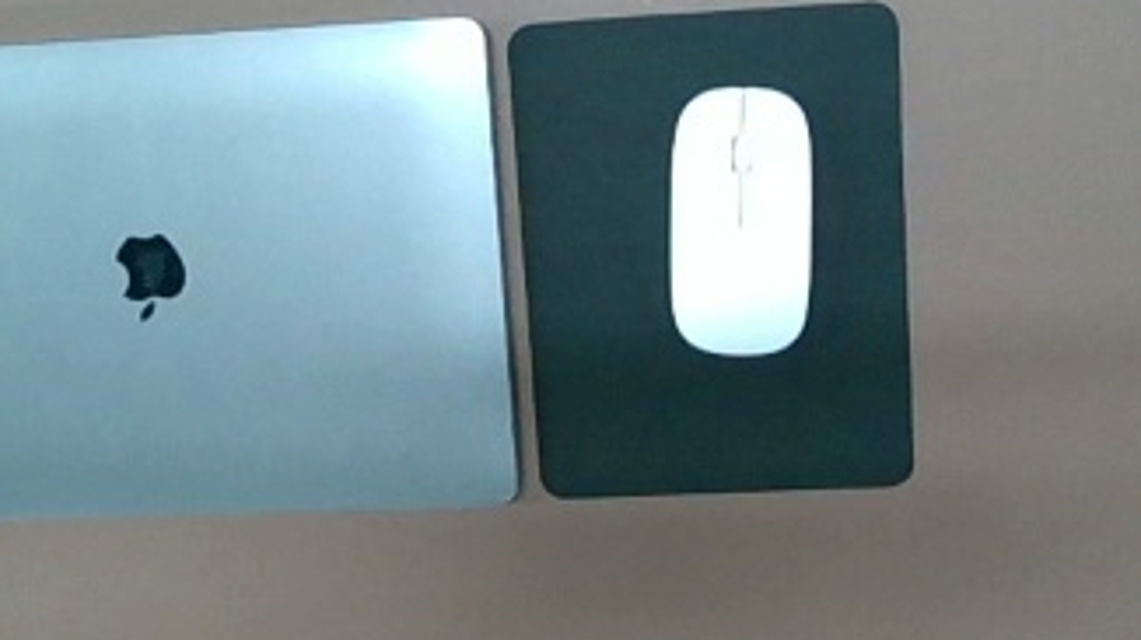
### Does dragging the white mouse rightward take it away from the middle of the image?
yes

### Suppose the white mouse gets the label 'smaller item' and the silver laptop gets 'larger item'. Is that labeling mistaken?
no

### In the camera's view, which way would the silver laptop need to slide to line up with the white mouse: left or right?
right

### Were the photo reflected across its horizontal midline, where would the silver laptop end up, right or left?
left

### The silver laptop is bigger than the white mouse in real life: false or true?
true

